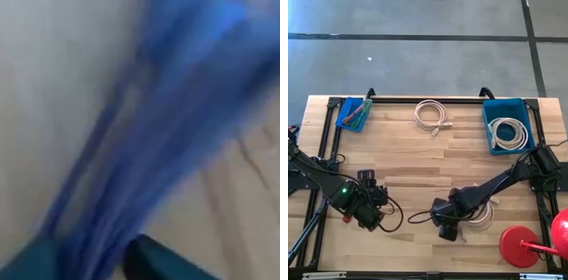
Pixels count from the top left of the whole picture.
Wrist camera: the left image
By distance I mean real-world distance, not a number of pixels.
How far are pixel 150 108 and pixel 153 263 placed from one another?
0.03 meters

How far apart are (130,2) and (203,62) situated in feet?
0.06

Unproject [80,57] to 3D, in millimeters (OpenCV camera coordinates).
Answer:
(-12, -16, 85)

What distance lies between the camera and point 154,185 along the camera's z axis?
8.9 cm

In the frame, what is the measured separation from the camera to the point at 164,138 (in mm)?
89

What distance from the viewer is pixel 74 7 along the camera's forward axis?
0.276 ft

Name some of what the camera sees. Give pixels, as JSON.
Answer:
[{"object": "purple cable", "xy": [92, 263]}]

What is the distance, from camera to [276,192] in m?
0.09

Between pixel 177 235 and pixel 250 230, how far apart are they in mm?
15

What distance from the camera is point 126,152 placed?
88 millimetres

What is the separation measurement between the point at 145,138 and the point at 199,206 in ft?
0.06

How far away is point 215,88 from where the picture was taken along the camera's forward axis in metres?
0.09

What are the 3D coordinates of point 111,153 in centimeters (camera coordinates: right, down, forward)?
(-0.6, 0.3, 8.8)

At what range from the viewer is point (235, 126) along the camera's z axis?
90mm

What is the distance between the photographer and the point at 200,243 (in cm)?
9.2
